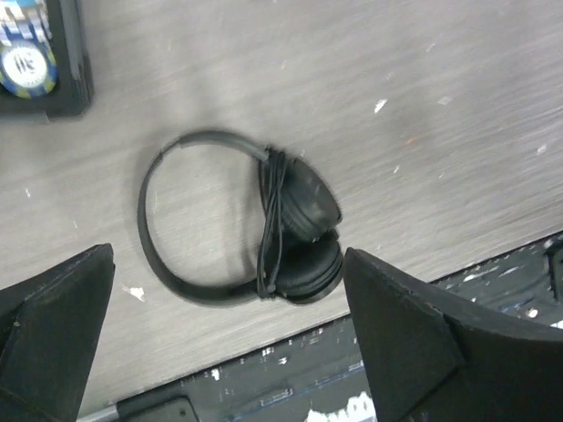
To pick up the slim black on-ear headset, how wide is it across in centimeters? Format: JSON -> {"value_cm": 17.3}
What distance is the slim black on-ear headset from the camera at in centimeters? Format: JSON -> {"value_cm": 32.7}
